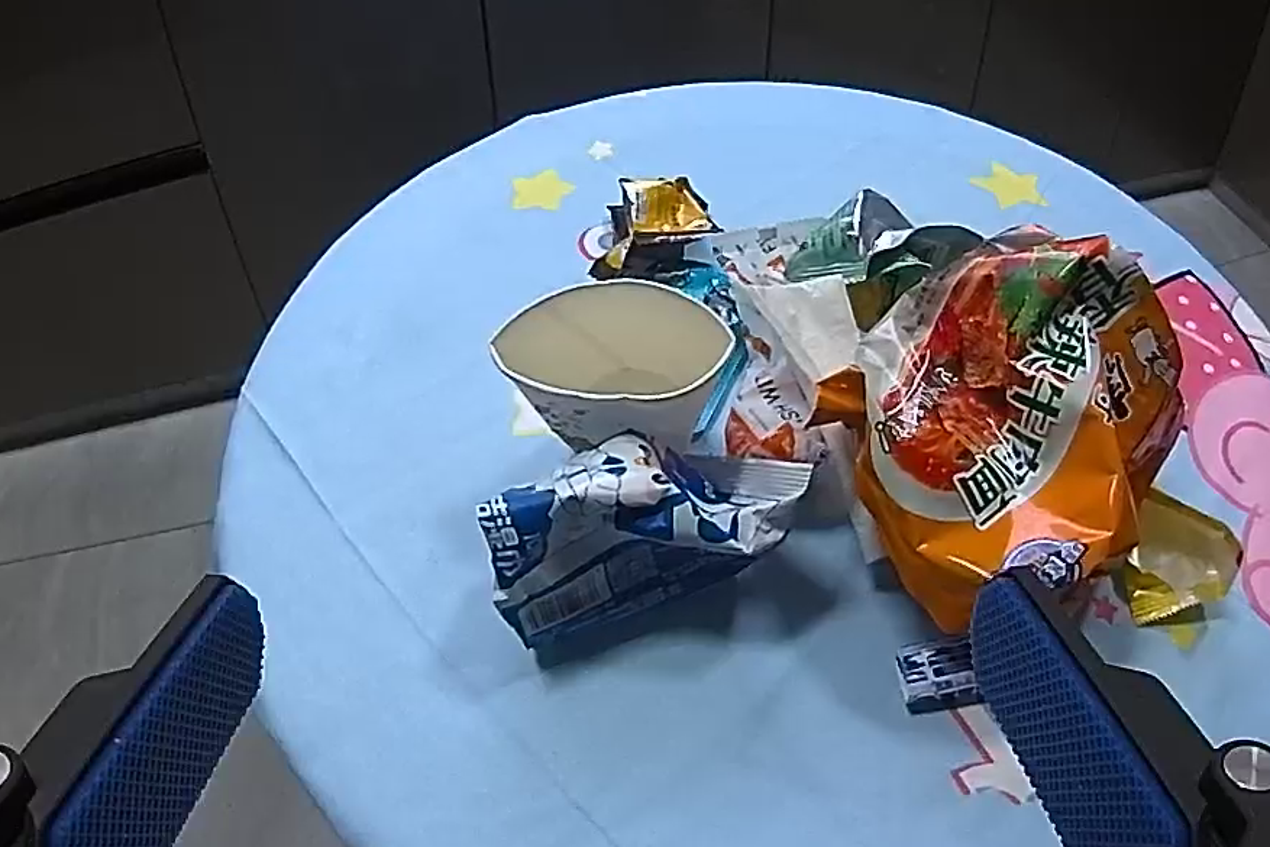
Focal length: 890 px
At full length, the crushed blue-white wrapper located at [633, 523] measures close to 11.0 centimeters.
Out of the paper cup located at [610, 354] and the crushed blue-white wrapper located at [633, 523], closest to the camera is the crushed blue-white wrapper.
